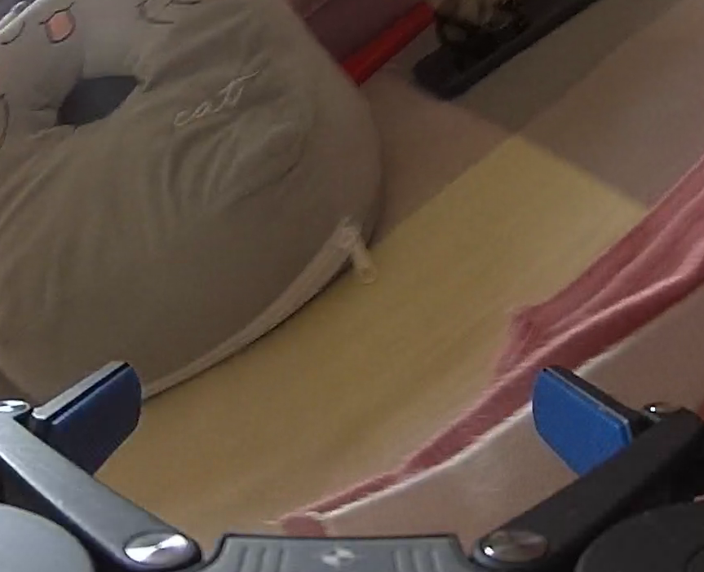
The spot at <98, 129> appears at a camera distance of 37 centimeters.
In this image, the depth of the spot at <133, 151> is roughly 35 centimeters.
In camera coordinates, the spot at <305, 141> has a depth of 33 centimeters.
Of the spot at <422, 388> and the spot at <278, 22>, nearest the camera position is the spot at <422, 388>.
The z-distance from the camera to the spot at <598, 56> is 35 centimeters.
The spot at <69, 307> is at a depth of 34 centimeters.
